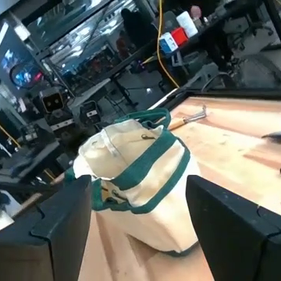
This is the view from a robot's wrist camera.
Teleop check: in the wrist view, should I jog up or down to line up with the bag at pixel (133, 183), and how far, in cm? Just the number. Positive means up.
-8.0
